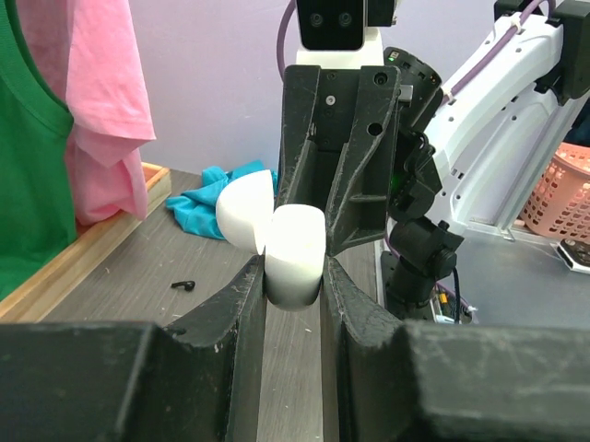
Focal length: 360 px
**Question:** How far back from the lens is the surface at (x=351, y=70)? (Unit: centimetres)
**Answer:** 21.5 centimetres

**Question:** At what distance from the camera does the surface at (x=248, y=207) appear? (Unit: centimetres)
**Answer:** 12.1 centimetres

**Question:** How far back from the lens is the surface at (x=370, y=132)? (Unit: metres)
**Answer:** 0.197 metres

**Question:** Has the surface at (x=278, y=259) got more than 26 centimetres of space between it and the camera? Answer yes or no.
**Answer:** no

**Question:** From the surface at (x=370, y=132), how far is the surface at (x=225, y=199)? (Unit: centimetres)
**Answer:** 10.6 centimetres

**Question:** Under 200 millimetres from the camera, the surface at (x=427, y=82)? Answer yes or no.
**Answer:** no

